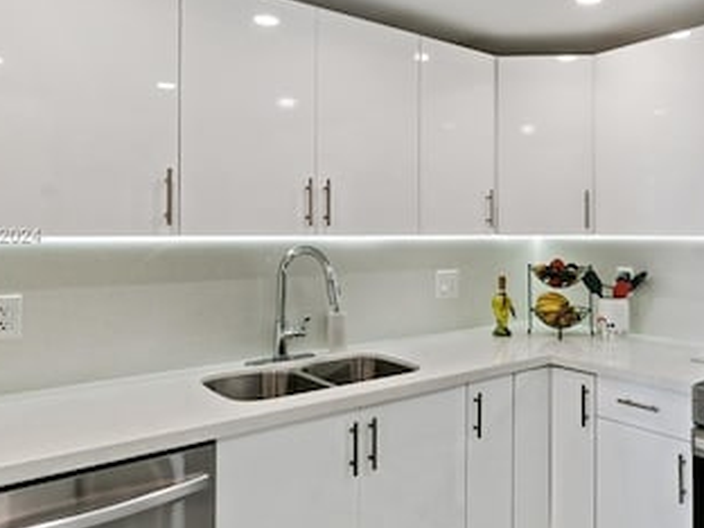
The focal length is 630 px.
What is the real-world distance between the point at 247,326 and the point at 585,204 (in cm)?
148

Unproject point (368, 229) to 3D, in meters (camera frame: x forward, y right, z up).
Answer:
(2.40, 0.08, 0.13)

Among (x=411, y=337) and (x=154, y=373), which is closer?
(x=154, y=373)

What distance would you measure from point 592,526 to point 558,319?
86 centimetres

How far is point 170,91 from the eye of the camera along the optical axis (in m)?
2.00

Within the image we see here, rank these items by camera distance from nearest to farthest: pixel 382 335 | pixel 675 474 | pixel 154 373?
pixel 675 474
pixel 154 373
pixel 382 335

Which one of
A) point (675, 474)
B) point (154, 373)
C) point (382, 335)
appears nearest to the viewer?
point (675, 474)

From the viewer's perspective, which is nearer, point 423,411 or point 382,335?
point 423,411

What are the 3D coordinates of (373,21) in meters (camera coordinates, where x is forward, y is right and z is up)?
(2.62, 0.11, 1.02)

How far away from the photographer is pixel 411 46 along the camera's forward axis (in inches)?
97.2

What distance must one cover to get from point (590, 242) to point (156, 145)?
2023mm

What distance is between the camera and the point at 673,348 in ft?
7.93

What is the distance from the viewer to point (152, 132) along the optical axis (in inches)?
77.8

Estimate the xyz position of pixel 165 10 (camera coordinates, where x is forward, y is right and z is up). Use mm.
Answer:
(1983, -529, 756)

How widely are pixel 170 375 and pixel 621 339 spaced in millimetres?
1821

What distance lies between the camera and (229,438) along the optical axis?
177 cm

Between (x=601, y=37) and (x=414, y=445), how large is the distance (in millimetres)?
1995

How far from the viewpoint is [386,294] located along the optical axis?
2.81 metres

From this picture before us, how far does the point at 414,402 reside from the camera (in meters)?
2.08

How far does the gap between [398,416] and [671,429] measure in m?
0.91

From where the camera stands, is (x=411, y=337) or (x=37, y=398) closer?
(x=37, y=398)

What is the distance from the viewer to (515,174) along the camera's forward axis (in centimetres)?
270

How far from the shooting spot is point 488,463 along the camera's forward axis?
2.26m
